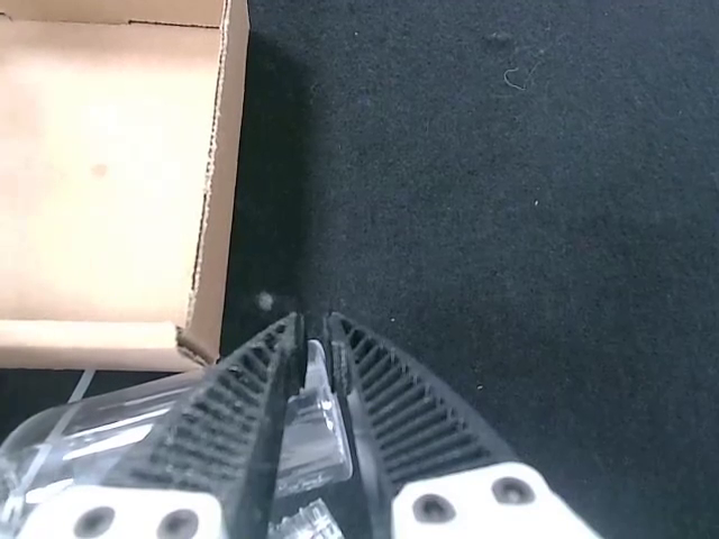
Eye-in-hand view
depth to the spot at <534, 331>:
19.1 centimeters
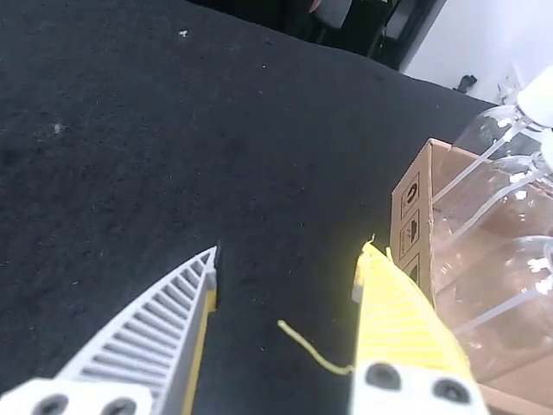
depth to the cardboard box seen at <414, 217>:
22.3 centimeters
